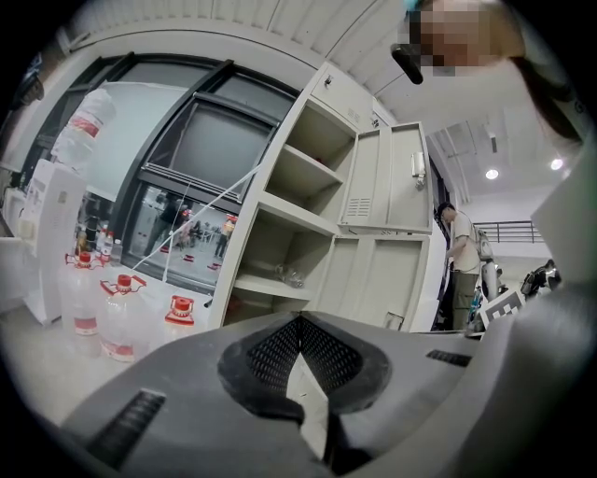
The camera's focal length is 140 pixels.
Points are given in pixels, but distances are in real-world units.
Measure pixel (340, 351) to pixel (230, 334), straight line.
5.9 cm.
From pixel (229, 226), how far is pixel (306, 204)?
64.3 cm.
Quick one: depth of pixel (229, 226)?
103.2 cm.
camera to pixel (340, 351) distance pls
6.0 cm.
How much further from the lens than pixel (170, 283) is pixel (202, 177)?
19.8 cm.
